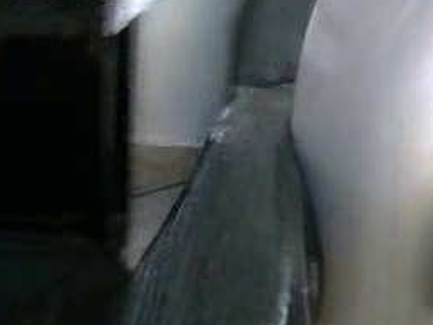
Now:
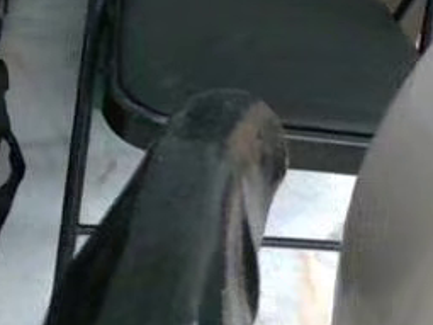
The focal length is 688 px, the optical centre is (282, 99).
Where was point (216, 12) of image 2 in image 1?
hidden
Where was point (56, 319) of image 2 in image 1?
on the gripper
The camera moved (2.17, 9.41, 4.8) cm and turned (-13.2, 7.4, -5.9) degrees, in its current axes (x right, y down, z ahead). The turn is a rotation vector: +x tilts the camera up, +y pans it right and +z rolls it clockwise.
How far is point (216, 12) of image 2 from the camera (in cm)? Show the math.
Match in image 1: hidden, so can't triangulate
Depth ≈ 77.0 cm
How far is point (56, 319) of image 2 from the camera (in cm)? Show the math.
Match in image 1: it moves with the camera, so can't triangulate
Depth ≈ 6.2 cm
